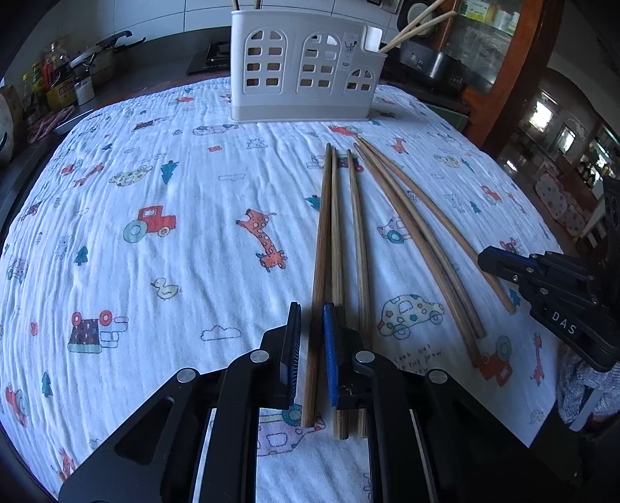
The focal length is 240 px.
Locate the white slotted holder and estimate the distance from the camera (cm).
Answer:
(302, 65), 20.8 cm

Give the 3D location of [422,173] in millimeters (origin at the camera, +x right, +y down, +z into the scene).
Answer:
(123, -85, 237)

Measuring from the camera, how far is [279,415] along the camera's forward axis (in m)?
0.096

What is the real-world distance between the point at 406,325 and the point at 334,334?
0.065m

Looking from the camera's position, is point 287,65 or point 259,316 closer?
point 259,316

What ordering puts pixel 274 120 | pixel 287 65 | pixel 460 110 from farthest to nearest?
1. pixel 460 110
2. pixel 274 120
3. pixel 287 65

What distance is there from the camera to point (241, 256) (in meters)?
0.145

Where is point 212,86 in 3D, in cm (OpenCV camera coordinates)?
(-18.1, -29.6, 33.0)

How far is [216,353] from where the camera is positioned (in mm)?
109

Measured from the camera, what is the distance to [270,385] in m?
0.066

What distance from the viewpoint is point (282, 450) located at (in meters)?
0.085

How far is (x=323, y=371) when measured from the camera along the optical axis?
113 millimetres

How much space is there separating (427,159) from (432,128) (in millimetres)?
163

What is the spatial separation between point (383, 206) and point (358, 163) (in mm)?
61

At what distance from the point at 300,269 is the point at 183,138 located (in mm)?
208

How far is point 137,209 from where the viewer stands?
6.01 inches

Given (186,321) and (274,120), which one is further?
(274,120)

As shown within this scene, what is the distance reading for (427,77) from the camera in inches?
28.43
